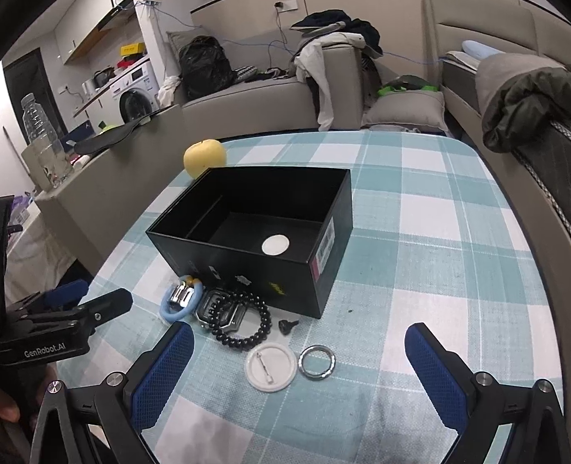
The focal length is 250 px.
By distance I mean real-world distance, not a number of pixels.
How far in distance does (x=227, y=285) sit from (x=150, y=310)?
107mm

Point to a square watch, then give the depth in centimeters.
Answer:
(225, 316), 20.4 centimeters

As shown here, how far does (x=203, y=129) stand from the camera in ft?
5.157

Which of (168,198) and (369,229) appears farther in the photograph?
(168,198)

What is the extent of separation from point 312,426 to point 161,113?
0.603 metres

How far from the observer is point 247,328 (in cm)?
20.8

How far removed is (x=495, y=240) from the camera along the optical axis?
210 millimetres

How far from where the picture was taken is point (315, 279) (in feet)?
0.556

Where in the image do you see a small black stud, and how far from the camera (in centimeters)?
(287, 326), 19.5 centimeters

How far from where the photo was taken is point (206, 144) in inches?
15.34

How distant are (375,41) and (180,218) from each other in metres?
1.458

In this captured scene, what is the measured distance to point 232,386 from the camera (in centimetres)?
16.9

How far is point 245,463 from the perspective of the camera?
4.74 inches

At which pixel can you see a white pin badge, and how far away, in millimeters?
(271, 365), 177 millimeters

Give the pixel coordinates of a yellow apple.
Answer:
[204,158]

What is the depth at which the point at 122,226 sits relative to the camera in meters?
0.430

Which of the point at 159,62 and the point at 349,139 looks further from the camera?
the point at 159,62

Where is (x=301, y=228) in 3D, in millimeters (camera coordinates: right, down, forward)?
(18, -4, 286)

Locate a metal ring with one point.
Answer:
(317, 361)

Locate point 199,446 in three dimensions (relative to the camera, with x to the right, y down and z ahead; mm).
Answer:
(-70, 161, 133)

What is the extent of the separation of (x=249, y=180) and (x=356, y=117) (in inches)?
46.91

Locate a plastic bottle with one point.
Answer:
(44,139)

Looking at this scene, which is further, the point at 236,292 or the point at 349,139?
the point at 349,139
